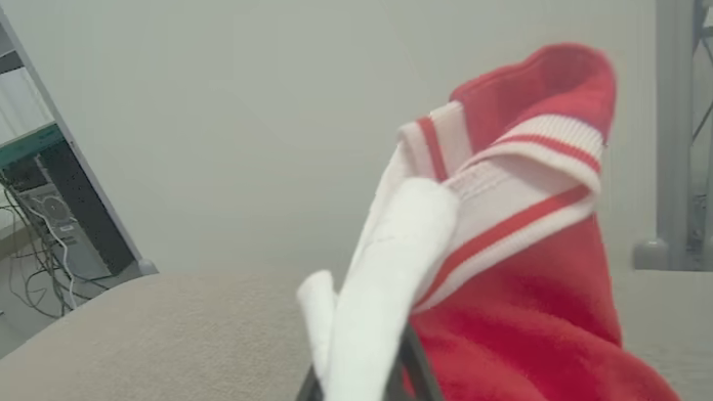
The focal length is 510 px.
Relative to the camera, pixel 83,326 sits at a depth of 0.552 m.
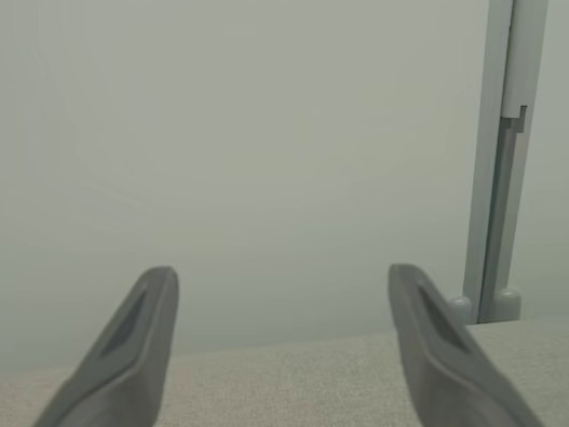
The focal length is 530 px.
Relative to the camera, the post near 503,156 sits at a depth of 0.705 m.
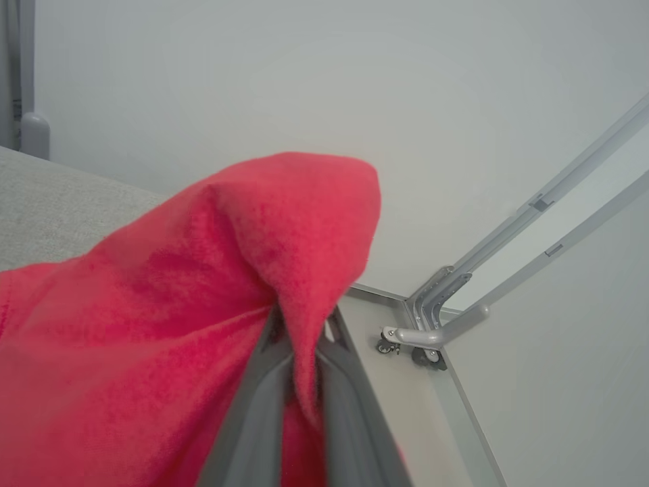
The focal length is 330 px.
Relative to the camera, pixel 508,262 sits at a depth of 0.835 m.
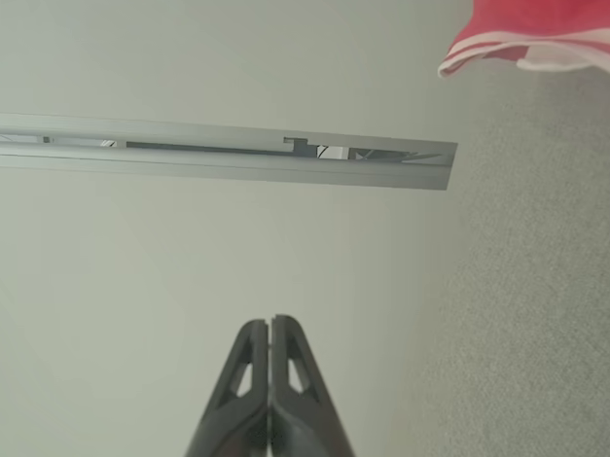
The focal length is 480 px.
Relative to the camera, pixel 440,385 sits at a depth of 0.380 m.
